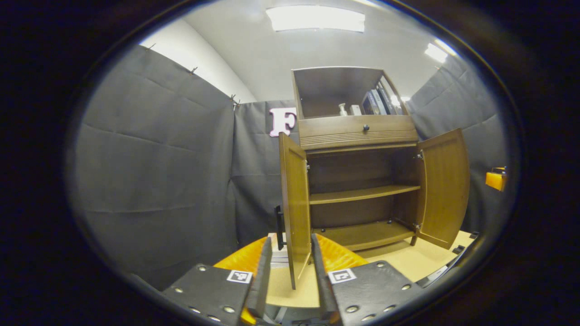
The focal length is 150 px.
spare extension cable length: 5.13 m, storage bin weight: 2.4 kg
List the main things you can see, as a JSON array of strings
["wooden cabinet", "dark curtain", "white letter", "ceiling light", "gripper fingers", "square printed markers"]

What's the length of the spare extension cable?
The spare extension cable is 5.13 m long.

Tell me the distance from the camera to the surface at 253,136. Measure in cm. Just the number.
133.7

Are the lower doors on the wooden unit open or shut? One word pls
Open

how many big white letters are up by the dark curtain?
There is one white letter by the curtain.

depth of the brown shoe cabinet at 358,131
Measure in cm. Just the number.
59.8

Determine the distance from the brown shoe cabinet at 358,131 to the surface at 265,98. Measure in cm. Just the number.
288.0

